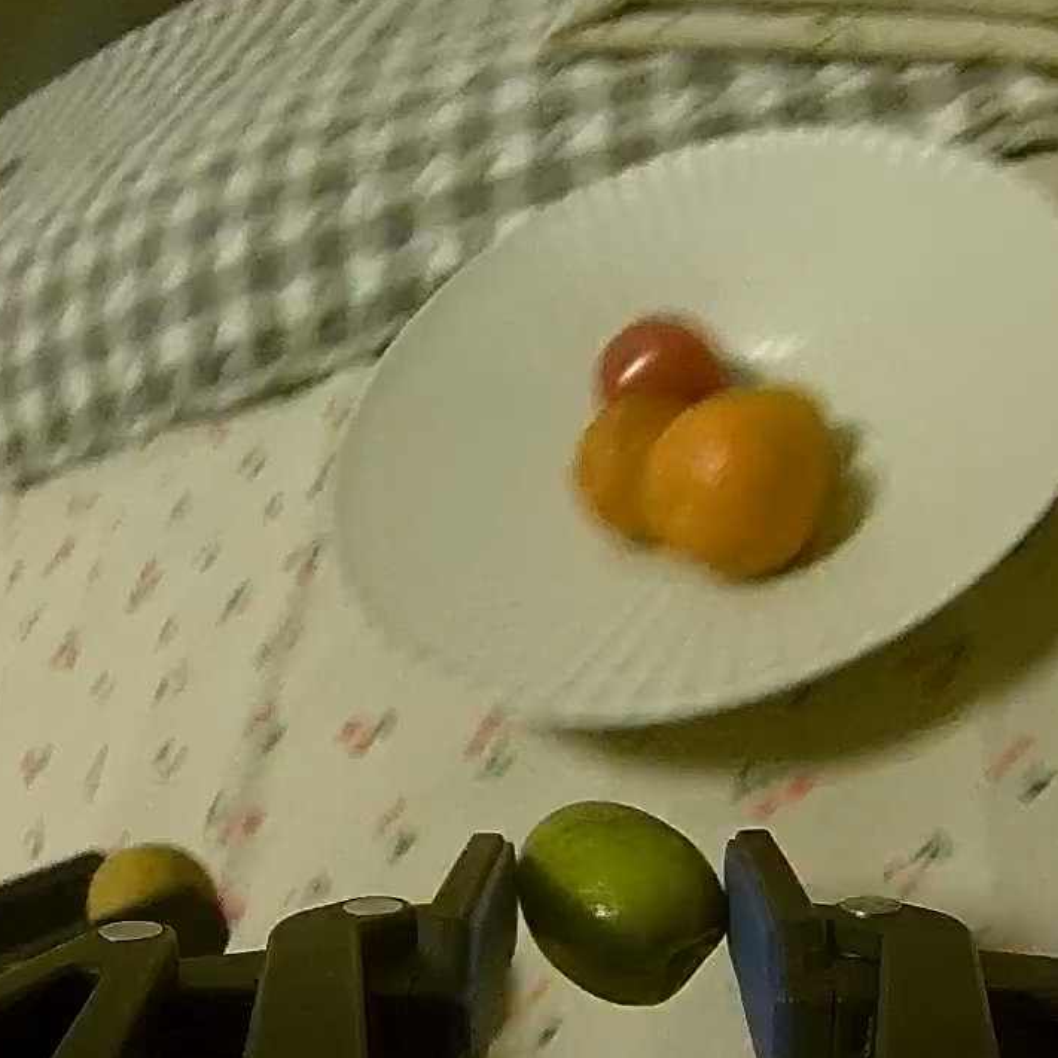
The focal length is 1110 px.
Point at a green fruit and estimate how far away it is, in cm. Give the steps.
Position in the image: (625, 915)
Endpoints: (533, 832), (698, 964)
Span in pixels = sqrt((698 - 533)**2 + (964 - 832)**2) = 211 px
Real span ~ 2.6 cm
Distance = focal length * real span / span in pixels = 1110 * 2.6 / 211 = 13.7 cm
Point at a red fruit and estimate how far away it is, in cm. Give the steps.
Position in the image: (659, 357)
Endpoints: (600, 357), (721, 362)
Span in pixels = sqrt((721 - 600)**2 + (362 - 357)**2) = 121 px
Real span ~ 3.3 cm
Distance = focal length * real span / span in pixels = 1110 * 3.3 / 121 = 30.3 cm
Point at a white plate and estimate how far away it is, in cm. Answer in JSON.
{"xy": [915, 284], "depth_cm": 29.1}
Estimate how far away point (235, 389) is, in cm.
41.0
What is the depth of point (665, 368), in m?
0.294
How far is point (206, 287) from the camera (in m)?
0.411
